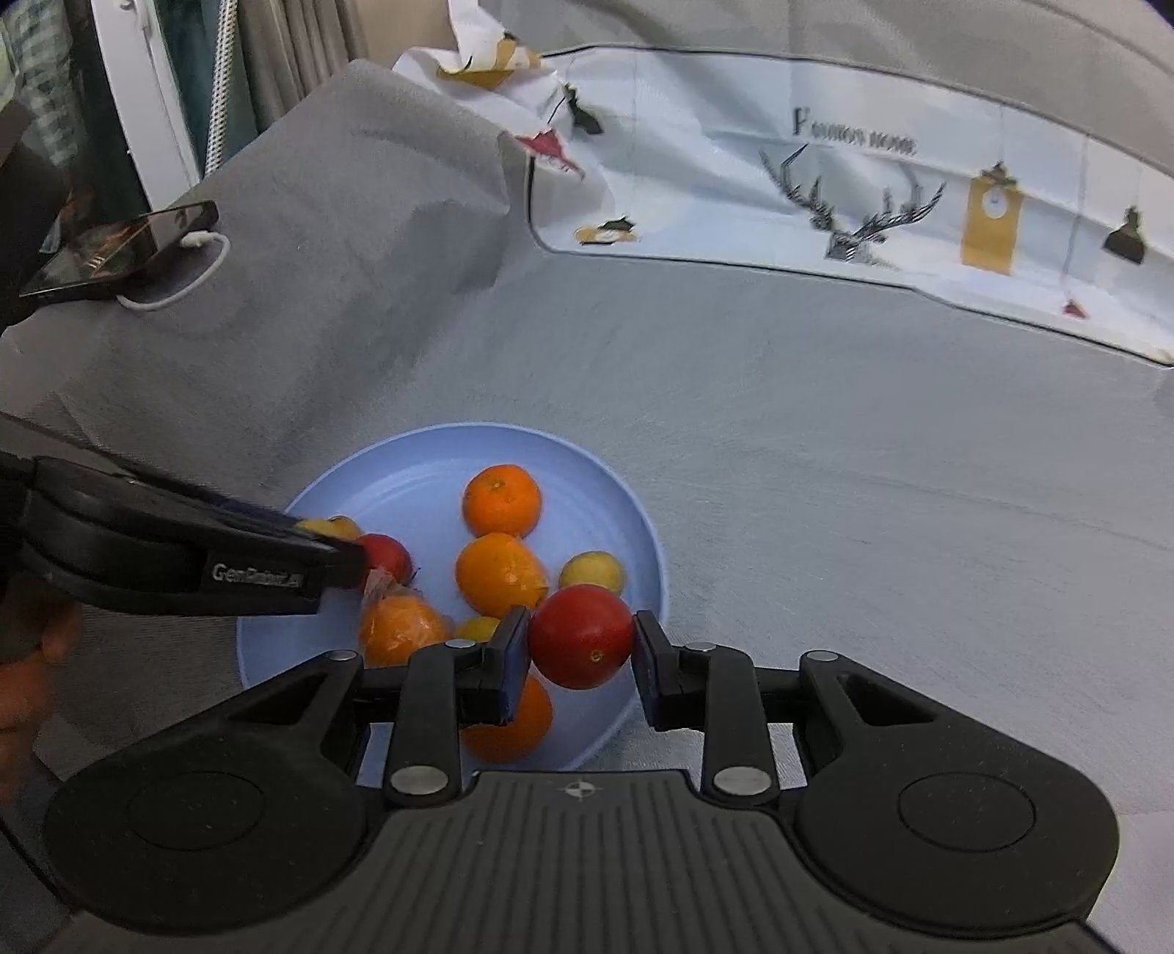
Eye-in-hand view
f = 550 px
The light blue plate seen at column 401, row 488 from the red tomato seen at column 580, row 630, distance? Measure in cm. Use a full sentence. Going straight from the light blue plate seen at column 401, row 488 to the red tomato seen at column 580, row 630 covers 18.7 centimeters.
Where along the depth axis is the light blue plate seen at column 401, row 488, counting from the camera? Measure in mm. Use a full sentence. The distance from the camera to the light blue plate seen at column 401, row 488 is 284 millimeters.
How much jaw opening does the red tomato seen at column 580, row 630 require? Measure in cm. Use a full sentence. For the red tomato seen at column 580, row 630, the width is 2.7 centimeters.
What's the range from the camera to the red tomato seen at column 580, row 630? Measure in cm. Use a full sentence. In this image, the depth of the red tomato seen at column 580, row 630 is roughly 12.8 centimeters.
